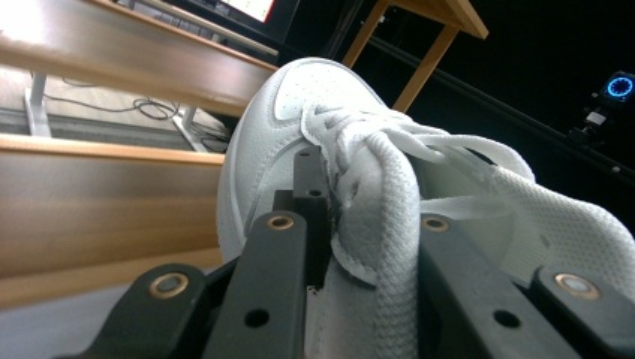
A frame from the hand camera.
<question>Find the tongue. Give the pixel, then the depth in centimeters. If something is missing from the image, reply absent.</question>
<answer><378, 225>, 8.0 cm</answer>
